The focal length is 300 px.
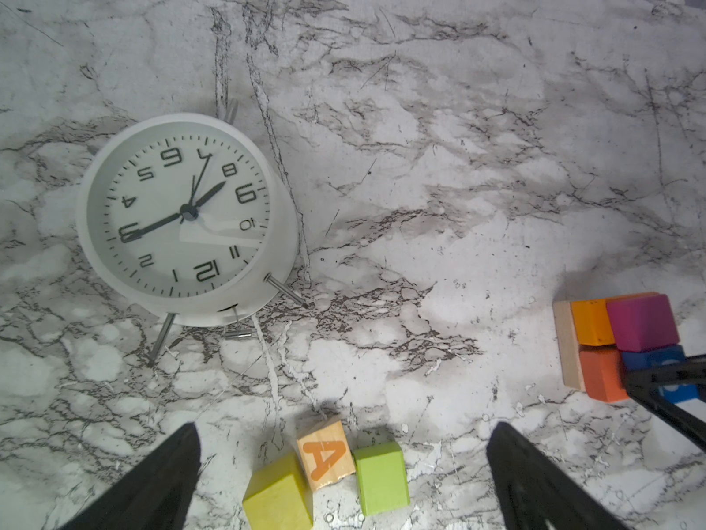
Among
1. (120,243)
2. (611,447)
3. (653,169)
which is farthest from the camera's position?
(653,169)

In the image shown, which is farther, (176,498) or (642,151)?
(642,151)

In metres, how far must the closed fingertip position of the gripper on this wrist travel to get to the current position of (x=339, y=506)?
0.14

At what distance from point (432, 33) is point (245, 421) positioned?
1.043 ft

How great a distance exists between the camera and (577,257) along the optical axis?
24.3cm

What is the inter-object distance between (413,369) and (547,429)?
0.11 m

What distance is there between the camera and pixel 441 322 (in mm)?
218

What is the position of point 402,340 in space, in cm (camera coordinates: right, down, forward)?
(3.5, 5.0, 21.2)

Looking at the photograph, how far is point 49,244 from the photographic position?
0.614 feet

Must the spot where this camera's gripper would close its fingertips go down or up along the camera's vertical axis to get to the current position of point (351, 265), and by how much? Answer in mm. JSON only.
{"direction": "up", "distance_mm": 52}

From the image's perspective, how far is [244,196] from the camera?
6.60 inches

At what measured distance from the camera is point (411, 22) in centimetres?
25.7

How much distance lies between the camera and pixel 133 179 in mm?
160

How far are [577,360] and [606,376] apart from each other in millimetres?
18

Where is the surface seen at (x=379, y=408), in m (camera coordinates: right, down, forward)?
(0.018, 0.092, 0.202)

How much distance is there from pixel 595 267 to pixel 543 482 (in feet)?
0.77

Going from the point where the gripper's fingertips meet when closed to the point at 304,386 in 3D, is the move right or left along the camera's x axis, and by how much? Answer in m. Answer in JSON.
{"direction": "left", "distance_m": 0.029}

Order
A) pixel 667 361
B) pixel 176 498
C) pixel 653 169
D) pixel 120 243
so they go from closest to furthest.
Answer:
pixel 176 498, pixel 120 243, pixel 667 361, pixel 653 169

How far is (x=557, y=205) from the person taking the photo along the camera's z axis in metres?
0.25

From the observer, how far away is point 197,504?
17.7 cm

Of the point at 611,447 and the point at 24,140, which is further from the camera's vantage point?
the point at 611,447

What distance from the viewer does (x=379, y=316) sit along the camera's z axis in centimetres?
21.2

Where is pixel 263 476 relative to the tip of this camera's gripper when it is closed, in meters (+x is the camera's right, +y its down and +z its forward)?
(-0.050, 0.066, 0.080)

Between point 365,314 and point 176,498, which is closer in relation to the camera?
point 176,498

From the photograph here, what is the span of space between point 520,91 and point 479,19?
0.229ft

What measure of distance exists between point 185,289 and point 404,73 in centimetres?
22.6

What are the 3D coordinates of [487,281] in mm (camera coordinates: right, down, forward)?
(102, 12, 229)
